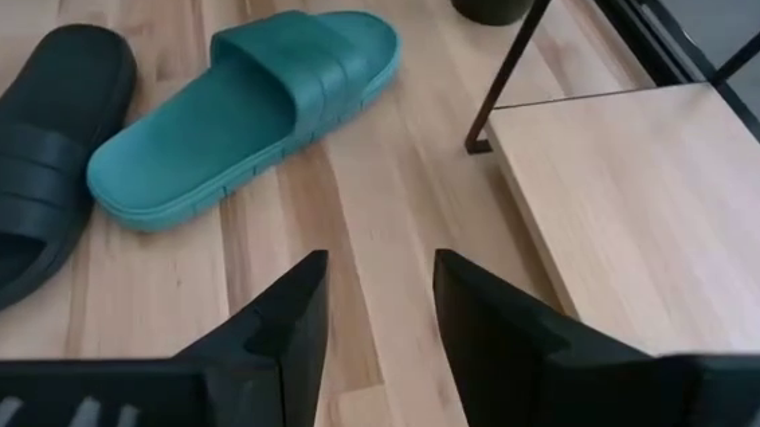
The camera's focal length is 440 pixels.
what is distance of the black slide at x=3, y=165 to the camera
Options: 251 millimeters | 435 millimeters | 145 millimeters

251 millimeters

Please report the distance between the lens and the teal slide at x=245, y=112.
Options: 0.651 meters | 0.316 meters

0.316 meters

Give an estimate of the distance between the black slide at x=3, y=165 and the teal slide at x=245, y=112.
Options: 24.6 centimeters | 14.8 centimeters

14.8 centimeters

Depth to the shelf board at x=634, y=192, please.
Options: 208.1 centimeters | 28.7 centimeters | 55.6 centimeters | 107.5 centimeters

28.7 centimeters

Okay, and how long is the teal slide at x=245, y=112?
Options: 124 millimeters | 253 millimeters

253 millimeters

